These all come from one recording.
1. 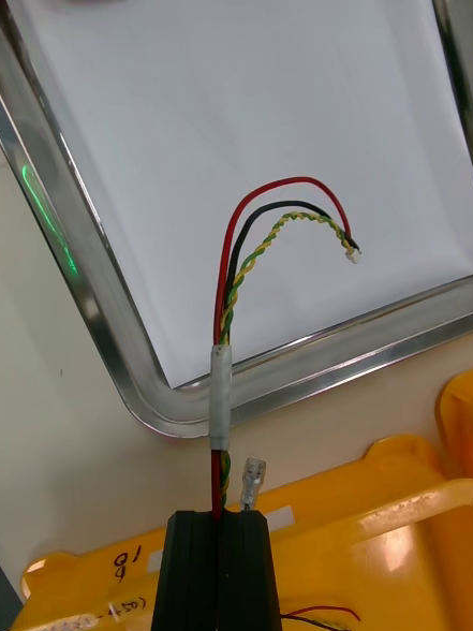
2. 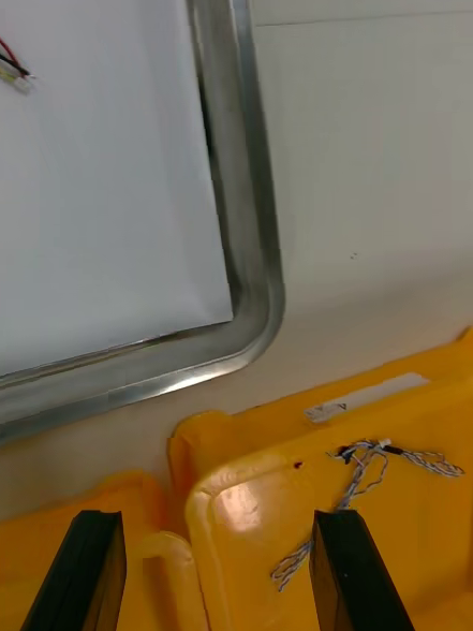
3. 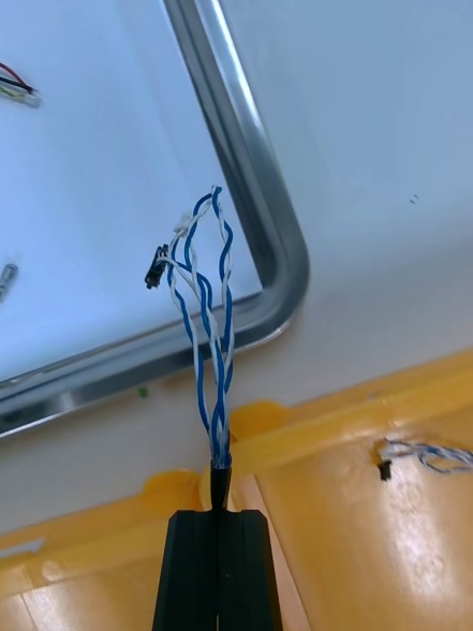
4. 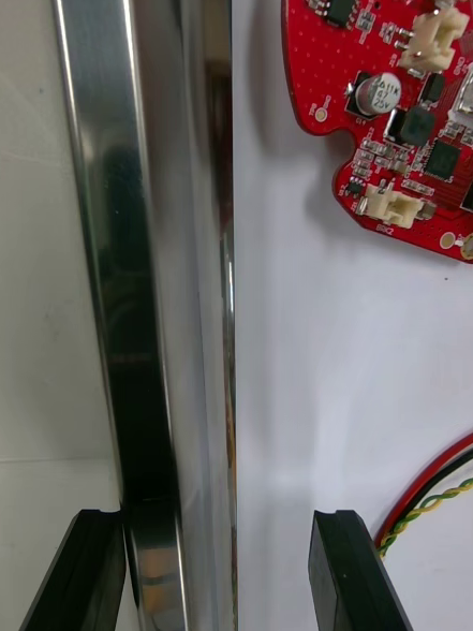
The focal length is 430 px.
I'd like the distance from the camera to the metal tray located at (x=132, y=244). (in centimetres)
I'd say 6.4 centimetres.
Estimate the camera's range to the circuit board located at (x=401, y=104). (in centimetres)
7.8 centimetres, roughly.
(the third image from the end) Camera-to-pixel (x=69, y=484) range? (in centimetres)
I'd say 26.3 centimetres.
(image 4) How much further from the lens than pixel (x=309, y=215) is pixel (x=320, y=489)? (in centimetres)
Roughly 2.4 centimetres farther from the camera.
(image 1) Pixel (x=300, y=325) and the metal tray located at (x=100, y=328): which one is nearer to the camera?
The metal tray located at (x=100, y=328) is closer.
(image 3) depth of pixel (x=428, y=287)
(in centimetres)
Its depth is about 24.7 centimetres.
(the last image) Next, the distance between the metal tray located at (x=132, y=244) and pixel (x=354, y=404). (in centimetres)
They're about 7.4 centimetres apart.
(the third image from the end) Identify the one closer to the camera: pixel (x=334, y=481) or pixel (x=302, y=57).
Pixel (x=302, y=57), I think.
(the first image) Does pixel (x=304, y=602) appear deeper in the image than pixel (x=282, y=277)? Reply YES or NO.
YES
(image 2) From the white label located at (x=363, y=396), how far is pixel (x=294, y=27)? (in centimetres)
Roughly 22.6 centimetres in a straight line.
